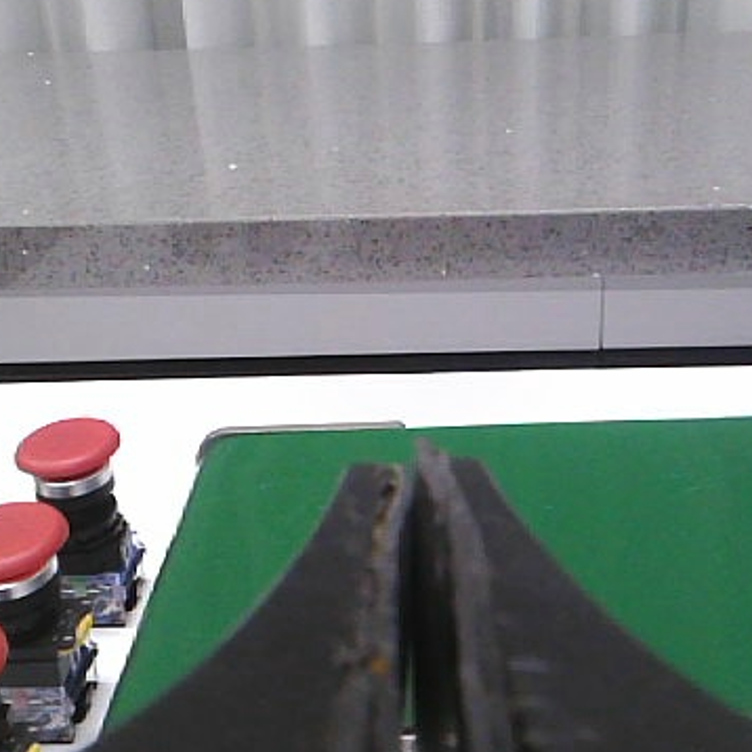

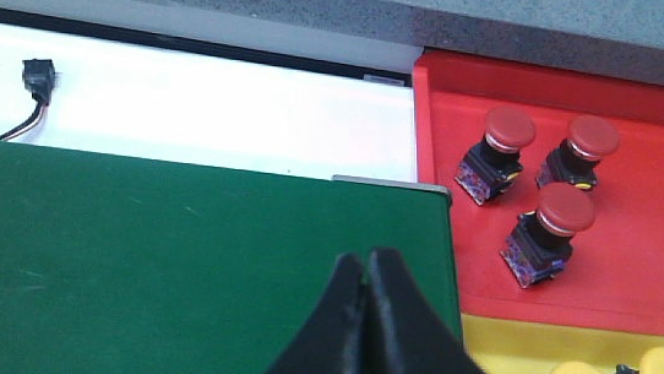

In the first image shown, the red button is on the left.
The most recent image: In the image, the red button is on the right.
